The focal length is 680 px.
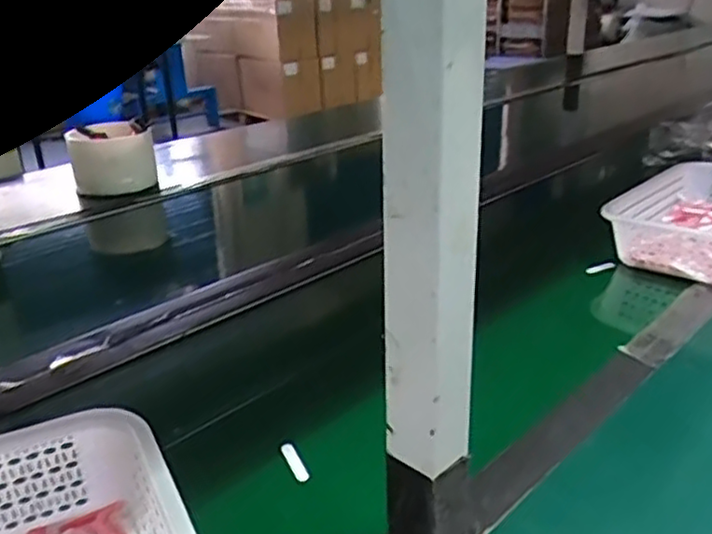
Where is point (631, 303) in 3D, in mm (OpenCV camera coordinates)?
(398, 53, 987)

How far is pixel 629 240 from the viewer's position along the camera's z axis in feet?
3.210

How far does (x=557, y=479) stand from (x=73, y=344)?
1.859ft

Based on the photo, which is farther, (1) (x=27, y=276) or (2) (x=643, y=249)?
(1) (x=27, y=276)

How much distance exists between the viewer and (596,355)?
3.319 ft

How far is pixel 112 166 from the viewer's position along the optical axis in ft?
4.358

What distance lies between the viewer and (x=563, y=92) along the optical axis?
2.441 meters

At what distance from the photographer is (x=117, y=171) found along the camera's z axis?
133.1 centimetres

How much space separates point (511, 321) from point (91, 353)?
0.615 metres

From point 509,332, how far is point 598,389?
14.39 inches

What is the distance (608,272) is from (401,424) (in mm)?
667

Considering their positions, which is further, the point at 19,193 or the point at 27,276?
the point at 19,193

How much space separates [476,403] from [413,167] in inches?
29.93

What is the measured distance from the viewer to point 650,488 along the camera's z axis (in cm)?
56.3

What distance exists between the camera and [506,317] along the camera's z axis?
1072mm

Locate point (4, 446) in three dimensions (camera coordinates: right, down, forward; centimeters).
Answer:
(-26.9, 13.7, 52.1)

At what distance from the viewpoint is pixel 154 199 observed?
4.497 ft

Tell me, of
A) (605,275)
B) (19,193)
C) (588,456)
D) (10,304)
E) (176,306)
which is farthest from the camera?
(19,193)

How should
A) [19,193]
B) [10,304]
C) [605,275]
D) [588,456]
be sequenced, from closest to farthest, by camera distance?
[588,456] → [605,275] → [10,304] → [19,193]

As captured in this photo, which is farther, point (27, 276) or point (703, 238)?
point (27, 276)

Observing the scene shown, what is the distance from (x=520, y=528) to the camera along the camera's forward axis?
0.527 m

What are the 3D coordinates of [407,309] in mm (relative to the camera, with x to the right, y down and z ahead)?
(31, 26, 412)

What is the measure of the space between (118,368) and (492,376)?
0.565 meters
